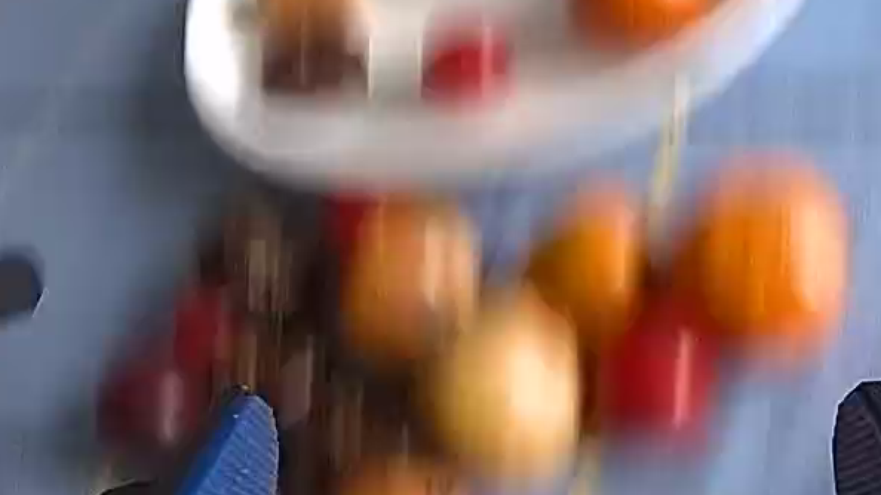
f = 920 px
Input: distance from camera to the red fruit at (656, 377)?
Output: About 21 centimeters
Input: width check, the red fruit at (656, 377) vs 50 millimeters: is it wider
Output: No
